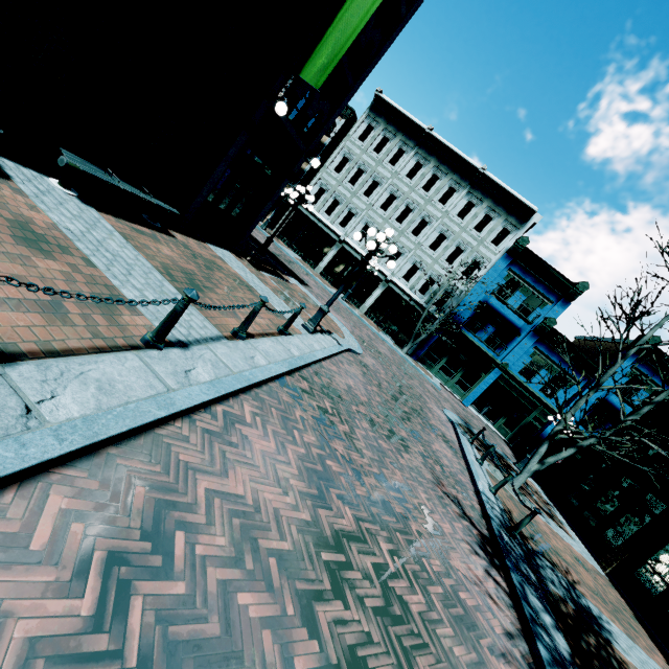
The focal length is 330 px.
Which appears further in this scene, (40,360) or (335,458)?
(335,458)

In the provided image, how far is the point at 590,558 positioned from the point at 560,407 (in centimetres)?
536

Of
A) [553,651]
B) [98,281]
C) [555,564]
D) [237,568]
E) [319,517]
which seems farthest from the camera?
[555,564]

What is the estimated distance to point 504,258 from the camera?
23.8 m

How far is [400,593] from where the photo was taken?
147 inches

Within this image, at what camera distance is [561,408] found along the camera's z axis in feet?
37.2

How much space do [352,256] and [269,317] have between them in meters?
19.8

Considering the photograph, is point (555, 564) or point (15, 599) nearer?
point (15, 599)

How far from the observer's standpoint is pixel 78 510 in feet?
7.29

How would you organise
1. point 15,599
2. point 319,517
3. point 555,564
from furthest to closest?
1. point 555,564
2. point 319,517
3. point 15,599

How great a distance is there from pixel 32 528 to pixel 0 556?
0.19 m

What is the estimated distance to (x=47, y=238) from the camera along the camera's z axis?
4.31 metres

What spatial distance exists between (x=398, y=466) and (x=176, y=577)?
5059 mm

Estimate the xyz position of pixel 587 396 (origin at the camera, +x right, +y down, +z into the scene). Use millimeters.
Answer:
(8040, 1973, 10609)

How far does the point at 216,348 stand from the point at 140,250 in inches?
107

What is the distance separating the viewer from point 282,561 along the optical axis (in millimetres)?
2998

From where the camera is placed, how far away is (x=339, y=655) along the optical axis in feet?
8.71

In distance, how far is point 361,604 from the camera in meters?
3.22

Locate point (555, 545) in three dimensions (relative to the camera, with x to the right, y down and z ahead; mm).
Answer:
(6506, 6198, 9844)

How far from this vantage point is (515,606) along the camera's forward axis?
529 cm

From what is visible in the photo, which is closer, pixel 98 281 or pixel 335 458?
pixel 98 281

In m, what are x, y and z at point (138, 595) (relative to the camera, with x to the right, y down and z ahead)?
(-1.21, 1.62, 2.07)

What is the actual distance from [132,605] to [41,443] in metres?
1.19
